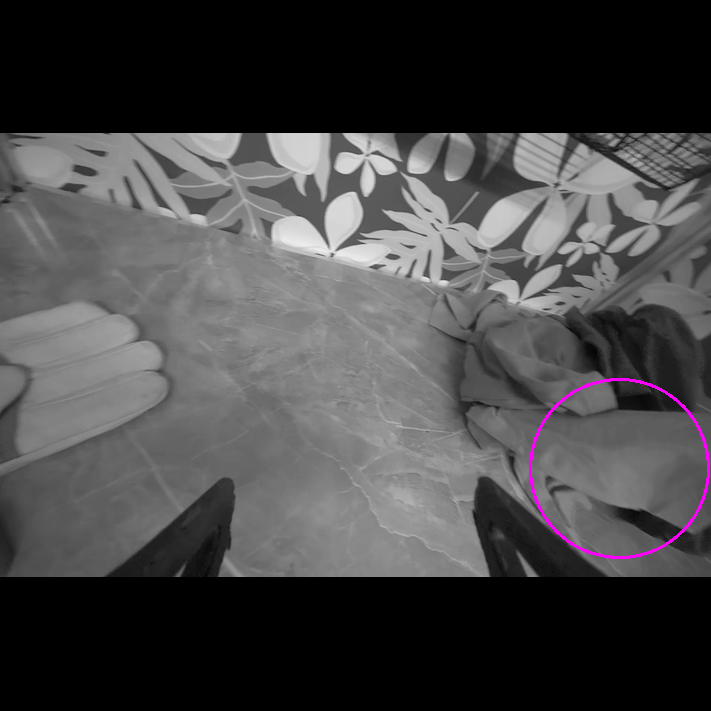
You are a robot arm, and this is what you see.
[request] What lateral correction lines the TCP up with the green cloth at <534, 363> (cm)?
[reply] 20.1 right
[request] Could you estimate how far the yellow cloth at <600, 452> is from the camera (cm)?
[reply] 20.5
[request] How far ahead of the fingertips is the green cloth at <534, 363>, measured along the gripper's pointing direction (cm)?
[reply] 17.6
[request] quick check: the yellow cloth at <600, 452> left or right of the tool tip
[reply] right
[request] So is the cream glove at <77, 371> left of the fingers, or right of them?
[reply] left
